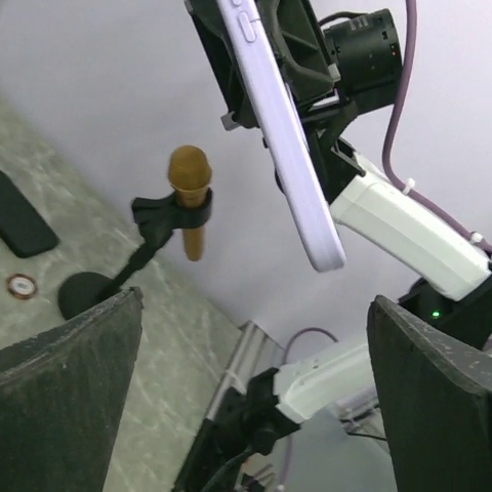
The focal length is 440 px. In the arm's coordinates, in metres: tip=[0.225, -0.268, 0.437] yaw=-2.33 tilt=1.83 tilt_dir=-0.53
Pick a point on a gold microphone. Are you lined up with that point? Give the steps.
Gold microphone: at (191, 173)
Going straight down, the gripper lands: left of the picture
Offset right in the picture ≈ -0.005 m (as if seen from straight overhead; perspective puts the point's pixel right of the landing spot)
Offset up in the picture ≈ 0.325 m
Picture right, in the arm's axes = (cos(yaw), sin(yaw)) = (cos(-2.33), sin(-2.33)) = (-0.688, -0.725)
Picture up, in the arm's axes = (-sin(yaw), cos(yaw)) = (0.725, -0.688)
Move = offset right × picture right + offset up × picture up = -0.005 × (-0.688, -0.725) + 0.325 × (0.725, -0.688) = (0.239, -0.220) m
Target = tip + move = (0.225, -0.268) + (0.239, -0.220) = (0.464, -0.488) m
Distance to move = √(0.239² + (-0.220)²) = 0.325 m
Lined up (within 0.02 m)? 0.325 ≥ 0.02, so no
